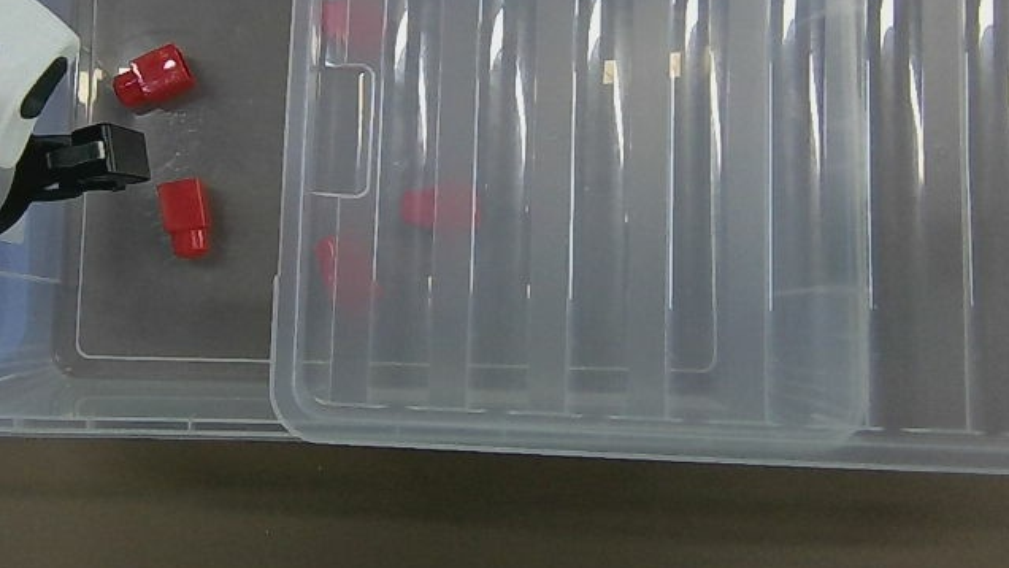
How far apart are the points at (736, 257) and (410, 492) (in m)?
0.317
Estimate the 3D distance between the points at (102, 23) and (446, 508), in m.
0.468
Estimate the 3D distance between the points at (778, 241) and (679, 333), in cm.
8.7
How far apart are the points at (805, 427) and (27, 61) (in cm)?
49.6
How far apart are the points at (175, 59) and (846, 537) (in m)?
0.625
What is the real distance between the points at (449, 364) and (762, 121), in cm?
24.8
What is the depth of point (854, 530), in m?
0.821
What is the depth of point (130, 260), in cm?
84.8
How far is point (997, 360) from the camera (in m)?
0.663
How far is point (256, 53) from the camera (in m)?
0.869
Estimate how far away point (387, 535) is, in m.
0.825
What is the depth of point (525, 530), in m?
0.832
